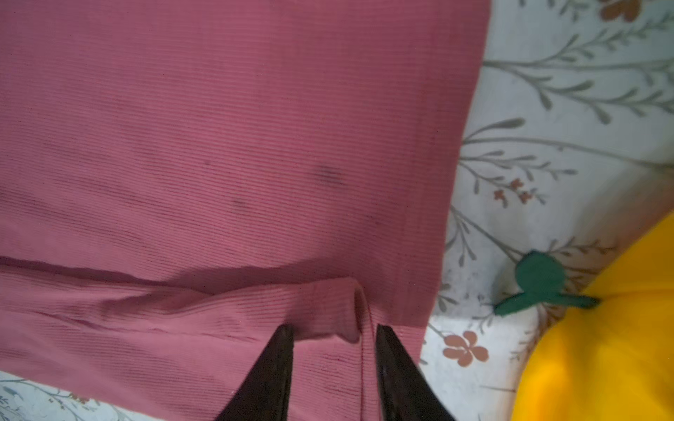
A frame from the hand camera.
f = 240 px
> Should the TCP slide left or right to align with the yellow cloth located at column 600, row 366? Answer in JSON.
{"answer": "right"}
